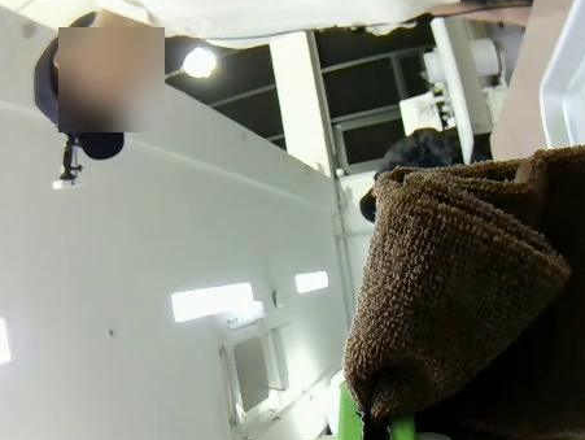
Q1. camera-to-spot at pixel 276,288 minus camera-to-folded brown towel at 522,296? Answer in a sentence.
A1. The depth offset of the spot at pixel 276,288 relative to the folded brown towel at 522,296 is 3.98 meters.

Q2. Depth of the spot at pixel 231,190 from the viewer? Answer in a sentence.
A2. In this image, the depth of the spot at pixel 231,190 is roughly 3.70 meters.

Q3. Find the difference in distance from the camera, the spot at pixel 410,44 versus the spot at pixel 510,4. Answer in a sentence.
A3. From the camera, the spot at pixel 410,44 is more distant than the spot at pixel 510,4 by 5.19 meters.

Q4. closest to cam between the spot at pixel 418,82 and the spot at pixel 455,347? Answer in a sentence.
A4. Of the spot at pixel 418,82 and the spot at pixel 455,347, the one in front from the camera's view is the spot at pixel 455,347.

